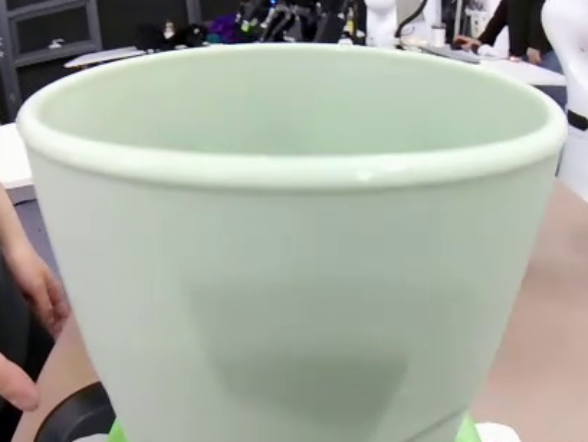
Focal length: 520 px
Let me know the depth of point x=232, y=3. approx. 170.3 inches
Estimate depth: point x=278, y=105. approx. 4.8 inches
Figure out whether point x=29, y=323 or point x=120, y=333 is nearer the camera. point x=120, y=333
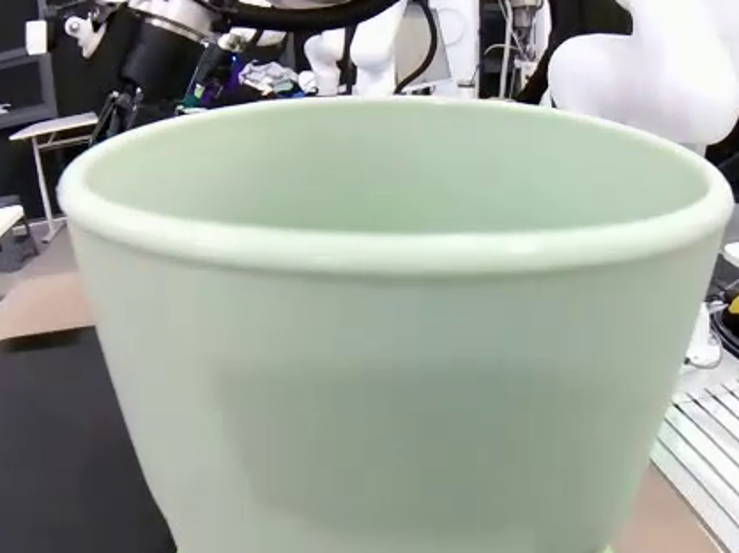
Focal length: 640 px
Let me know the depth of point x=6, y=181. approx. 163.2 inches
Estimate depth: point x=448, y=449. approx. 2.2 inches
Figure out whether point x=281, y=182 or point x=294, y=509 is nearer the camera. point x=294, y=509
